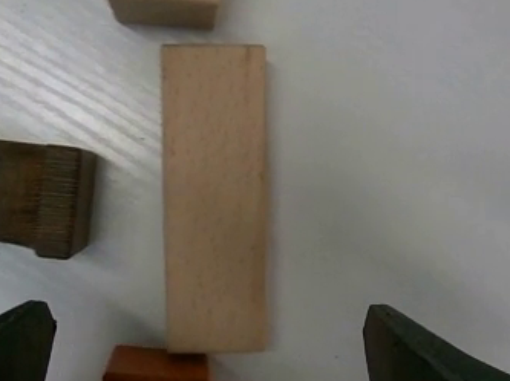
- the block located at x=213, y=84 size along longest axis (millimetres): 88
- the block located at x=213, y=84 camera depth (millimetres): 169
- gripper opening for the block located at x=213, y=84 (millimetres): 29
